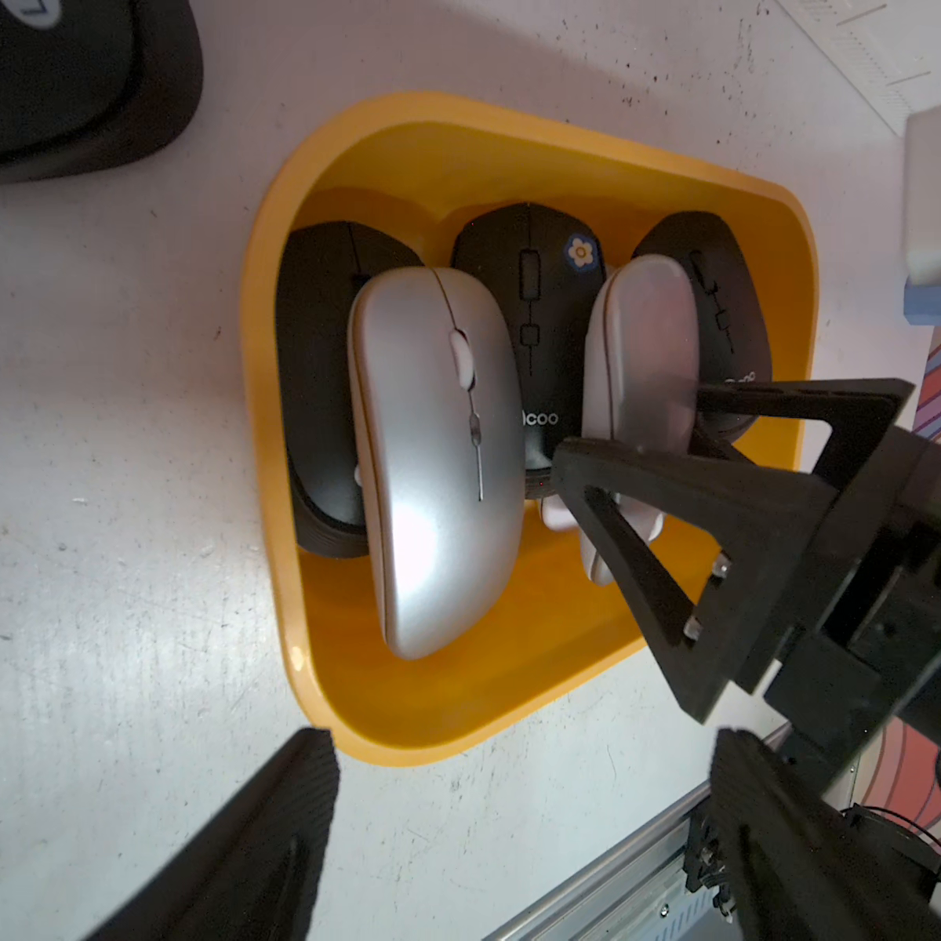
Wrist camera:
Which of these is closer to the viewer: the silver mouse located at (x=436, y=400) or the branded black mouse located at (x=692, y=237)? Answer: The silver mouse
How wide must the gripper open to fit around the silver mouse located at (x=436, y=400)? A rough figure will do. Say it as you would aloud. Answer: Five centimetres
What is the longest measurement of the silver mouse located at (x=436, y=400)? A rough figure will do. Say it as you would aloud. Answer: Ten centimetres
Next, the distance between the silver mouse located at (x=436, y=400) and the branded black mouse located at (x=692, y=237). A rough figure will do. Say it as you would aloud. Answer: Thirteen centimetres
